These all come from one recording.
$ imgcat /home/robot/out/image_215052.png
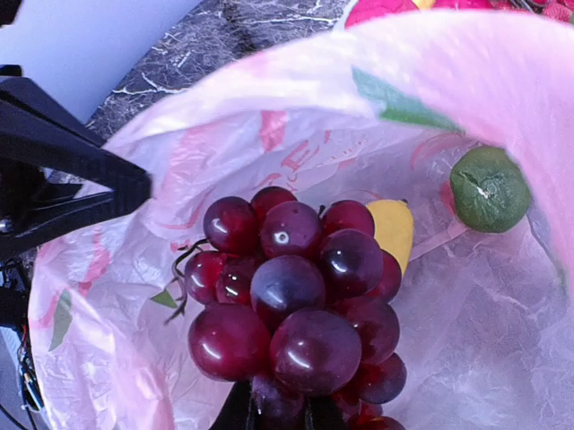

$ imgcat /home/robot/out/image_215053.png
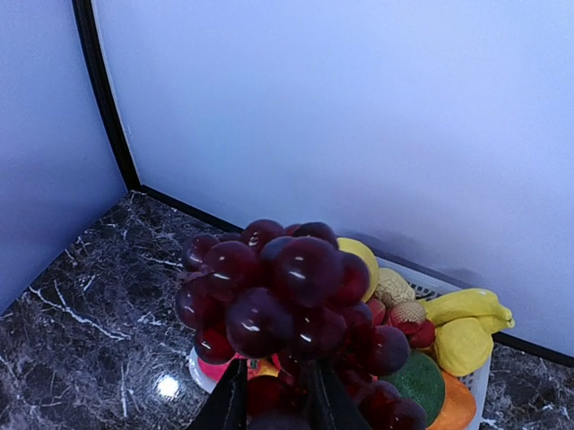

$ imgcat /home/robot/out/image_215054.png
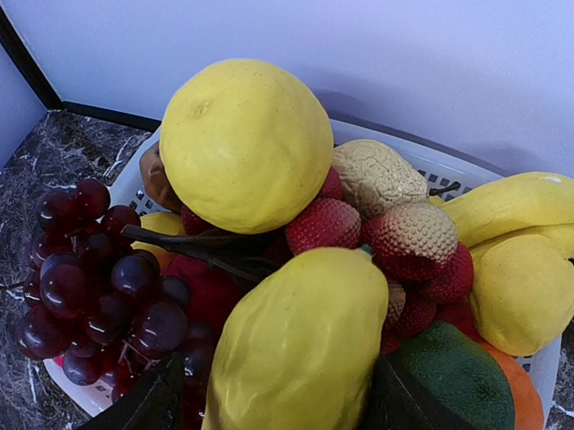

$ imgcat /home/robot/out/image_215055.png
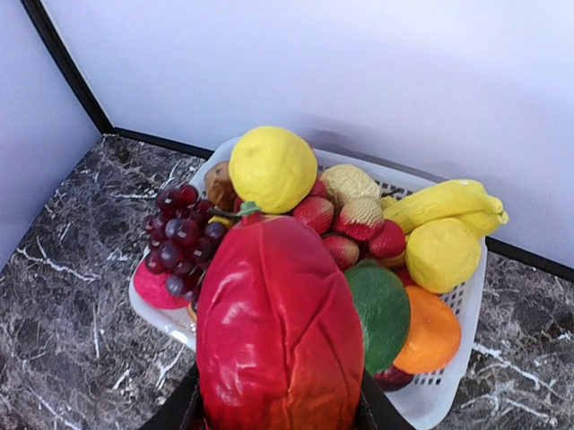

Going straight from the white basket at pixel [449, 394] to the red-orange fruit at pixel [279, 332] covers 24.5 cm.
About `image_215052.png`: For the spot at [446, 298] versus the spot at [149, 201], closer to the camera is the spot at [149, 201].
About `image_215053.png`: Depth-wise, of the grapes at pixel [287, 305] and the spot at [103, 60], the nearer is the grapes at pixel [287, 305].
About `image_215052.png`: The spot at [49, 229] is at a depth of 9.8 cm.
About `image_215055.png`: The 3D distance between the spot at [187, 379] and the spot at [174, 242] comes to 15.4 cm.
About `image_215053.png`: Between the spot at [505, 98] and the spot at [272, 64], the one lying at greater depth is the spot at [272, 64].
